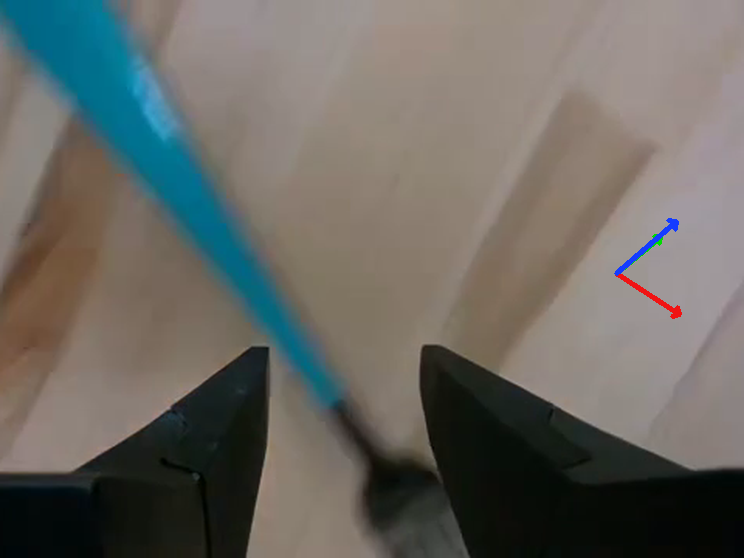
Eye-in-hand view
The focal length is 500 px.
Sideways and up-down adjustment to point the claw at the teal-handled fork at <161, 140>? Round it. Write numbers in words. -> Left: four centimetres, up: five centimetres.
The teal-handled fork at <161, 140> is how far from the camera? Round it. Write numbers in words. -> Ten centimetres.
